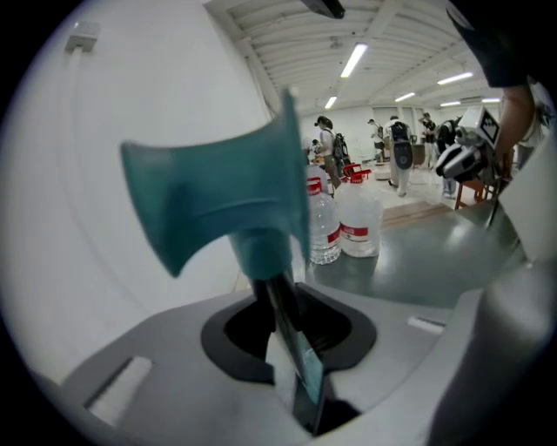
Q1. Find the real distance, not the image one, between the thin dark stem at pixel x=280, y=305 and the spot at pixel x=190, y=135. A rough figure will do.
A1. approx. 54 cm

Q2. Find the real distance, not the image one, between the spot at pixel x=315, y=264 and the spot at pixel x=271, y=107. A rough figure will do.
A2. approx. 426 cm

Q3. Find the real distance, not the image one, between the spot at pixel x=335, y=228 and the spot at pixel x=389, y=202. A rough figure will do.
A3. approx. 182 cm

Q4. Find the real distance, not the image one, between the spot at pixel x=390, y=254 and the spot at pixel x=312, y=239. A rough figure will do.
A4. approx. 56 cm

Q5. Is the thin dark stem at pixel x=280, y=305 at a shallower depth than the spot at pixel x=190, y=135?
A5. yes

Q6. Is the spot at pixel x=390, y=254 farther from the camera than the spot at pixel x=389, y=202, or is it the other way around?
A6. the spot at pixel x=389, y=202

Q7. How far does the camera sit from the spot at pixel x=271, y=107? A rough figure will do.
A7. approx. 310 cm

